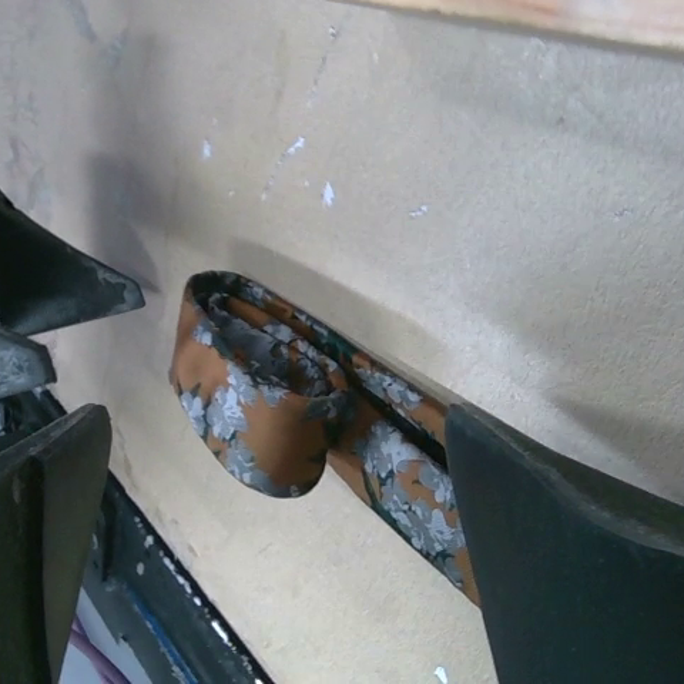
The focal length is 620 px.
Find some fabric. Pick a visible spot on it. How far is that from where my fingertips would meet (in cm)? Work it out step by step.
Where the fingertips would meet: pixel (276, 415), depth ≈ 15.0 cm
Fabric: pixel (295, 405), depth ≈ 17.4 cm
Forward = object depth − fingertip depth = 17.4 − 15.0 = 2.4 cm
Right of the fingertips ≈ 0.5 cm
Down from the fingertips ≈ 0.0 cm
Straight-line distance = √(forward² + right² + down²) = √(2.4² + 0.5² + 0.0²) = 2.5 cm
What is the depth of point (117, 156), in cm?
30.6
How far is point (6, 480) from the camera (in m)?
0.095
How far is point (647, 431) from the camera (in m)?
0.139
